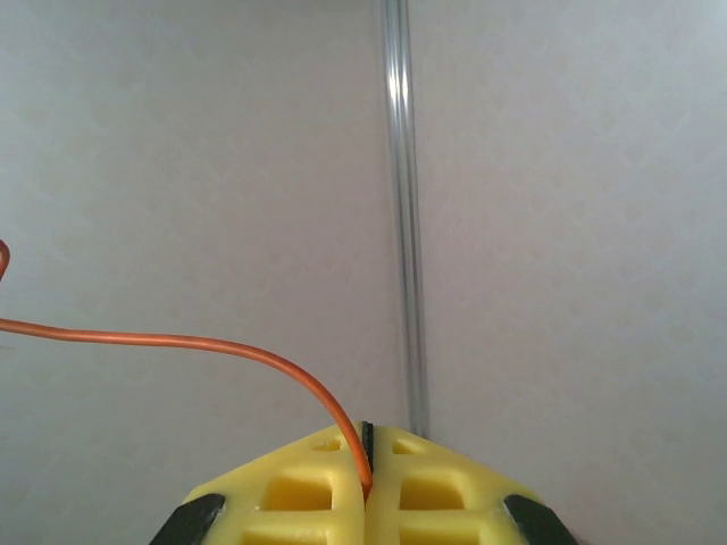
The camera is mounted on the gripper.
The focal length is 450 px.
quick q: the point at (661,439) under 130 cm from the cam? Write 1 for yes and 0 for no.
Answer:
1
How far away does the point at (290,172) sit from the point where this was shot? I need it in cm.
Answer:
It's 70 cm away.
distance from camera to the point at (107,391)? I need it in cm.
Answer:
Close to 60 cm.
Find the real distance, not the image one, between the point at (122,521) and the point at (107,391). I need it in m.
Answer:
Close to 0.21 m.
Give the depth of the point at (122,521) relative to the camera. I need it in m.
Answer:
0.65 m.
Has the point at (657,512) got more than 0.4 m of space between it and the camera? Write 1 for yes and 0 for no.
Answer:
1
